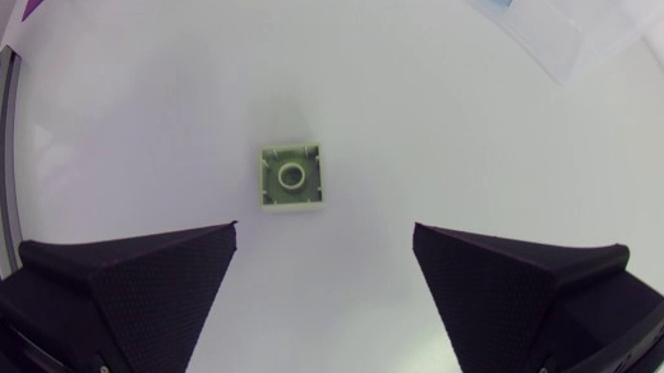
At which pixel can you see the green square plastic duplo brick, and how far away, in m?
[290, 179], 0.147 m

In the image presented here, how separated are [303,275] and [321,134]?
82 millimetres

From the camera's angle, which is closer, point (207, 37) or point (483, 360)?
point (483, 360)

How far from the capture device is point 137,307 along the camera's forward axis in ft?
0.160

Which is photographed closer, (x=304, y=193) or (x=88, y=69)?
(x=304, y=193)

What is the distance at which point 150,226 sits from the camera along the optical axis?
0.156 metres

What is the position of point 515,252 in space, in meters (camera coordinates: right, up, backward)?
(0.041, -0.016, -0.056)

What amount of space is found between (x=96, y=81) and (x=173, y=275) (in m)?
0.233

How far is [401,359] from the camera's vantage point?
0.142 m

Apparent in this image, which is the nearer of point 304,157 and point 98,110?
point 304,157

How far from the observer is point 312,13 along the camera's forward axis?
195 mm

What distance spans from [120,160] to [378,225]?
7.02 inches

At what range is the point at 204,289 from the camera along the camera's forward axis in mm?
81

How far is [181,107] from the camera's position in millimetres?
174

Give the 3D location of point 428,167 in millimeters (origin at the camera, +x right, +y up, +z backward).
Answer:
(58, 10, -168)

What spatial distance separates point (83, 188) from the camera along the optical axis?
159 millimetres

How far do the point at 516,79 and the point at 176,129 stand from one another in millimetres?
255

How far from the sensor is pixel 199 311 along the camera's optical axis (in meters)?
0.077
